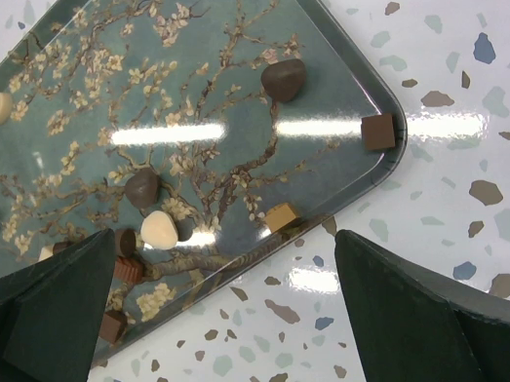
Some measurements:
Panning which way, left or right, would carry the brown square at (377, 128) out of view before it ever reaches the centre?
left
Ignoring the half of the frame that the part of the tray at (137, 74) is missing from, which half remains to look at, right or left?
left
